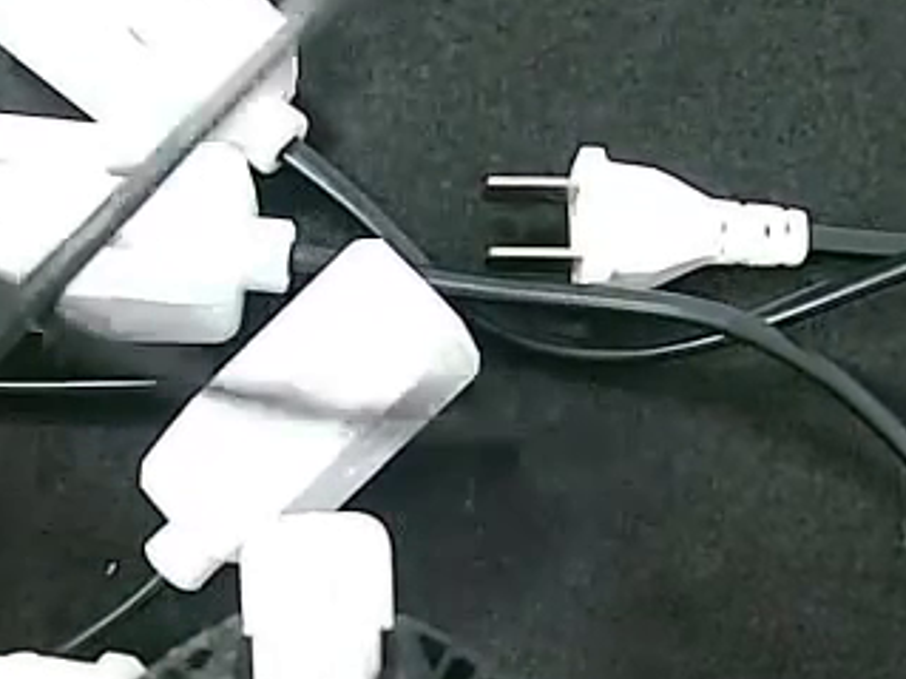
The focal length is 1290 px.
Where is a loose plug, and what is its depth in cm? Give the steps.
Pixel: (651, 217)
Opposite edges: (645, 286), (653, 167)
Size in pixels = sqrt((653 - 645)^2 + (286 - 167)^2) = 119 px
True size: about 1.9 cm
Distance from the camera = focal length * true size / size in pixels = 1290 * 1.9 / 119 = 20.6 cm
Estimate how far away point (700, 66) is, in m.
0.221
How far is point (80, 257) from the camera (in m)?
0.191
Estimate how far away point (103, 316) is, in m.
0.196
